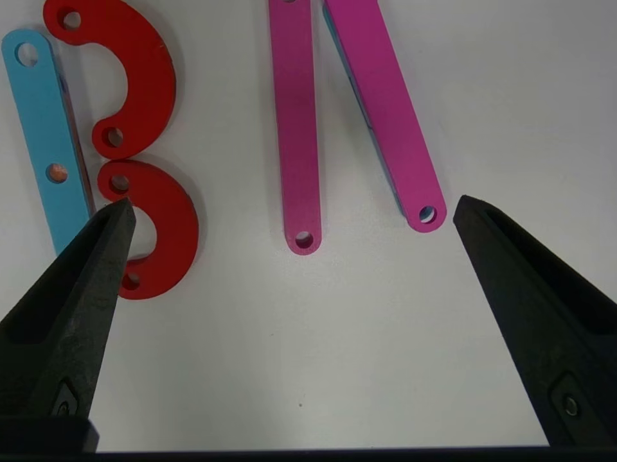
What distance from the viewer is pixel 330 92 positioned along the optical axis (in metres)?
0.198

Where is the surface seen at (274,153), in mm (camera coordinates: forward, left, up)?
(203, 17, 38)

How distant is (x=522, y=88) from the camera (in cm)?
21.2

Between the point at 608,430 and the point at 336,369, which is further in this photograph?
the point at 336,369

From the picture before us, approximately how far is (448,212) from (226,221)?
0.117 metres

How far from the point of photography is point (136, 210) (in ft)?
0.655

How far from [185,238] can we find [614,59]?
22.7cm

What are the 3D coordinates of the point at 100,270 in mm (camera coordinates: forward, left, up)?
(90, 48, -9)

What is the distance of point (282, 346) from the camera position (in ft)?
0.776

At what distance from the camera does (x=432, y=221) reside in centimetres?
21.9

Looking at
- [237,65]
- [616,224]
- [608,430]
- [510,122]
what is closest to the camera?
[608,430]

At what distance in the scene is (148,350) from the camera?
0.225 m

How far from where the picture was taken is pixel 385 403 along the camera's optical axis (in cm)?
25.9

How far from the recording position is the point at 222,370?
0.236 metres

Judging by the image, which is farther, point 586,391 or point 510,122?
point 510,122

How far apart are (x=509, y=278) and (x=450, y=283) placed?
0.476 feet

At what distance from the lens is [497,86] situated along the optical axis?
210 millimetres

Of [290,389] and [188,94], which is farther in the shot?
[290,389]

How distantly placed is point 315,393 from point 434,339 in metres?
0.077

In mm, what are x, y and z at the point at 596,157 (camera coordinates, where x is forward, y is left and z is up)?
(230, -149, 38)

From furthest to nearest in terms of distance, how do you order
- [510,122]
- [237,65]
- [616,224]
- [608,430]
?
[616,224] → [510,122] → [237,65] → [608,430]

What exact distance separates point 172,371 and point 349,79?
18.3 centimetres

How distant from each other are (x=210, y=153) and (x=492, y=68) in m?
0.142
